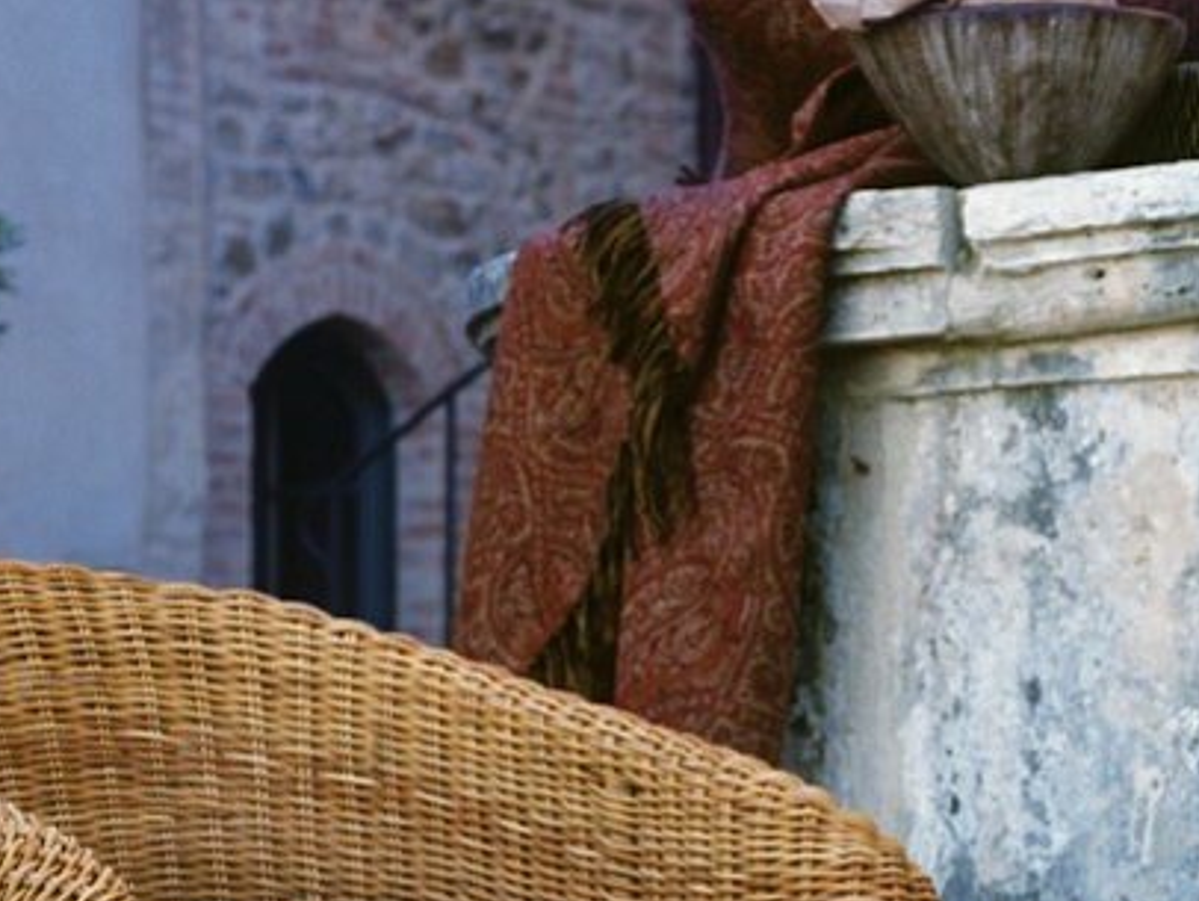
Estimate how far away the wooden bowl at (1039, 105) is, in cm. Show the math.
Edges: (862, 71), (1183, 40)
Actual span ~ 24.8 cm
Span in pixels = sqrt((1183 - 862)**2 + (71 - 40)**2) = 322 px
Focal length ~ 4270 px
Distance = focal length * actual span / span in pixels = 4270 * 24.8 / 322 = 328.9 cm
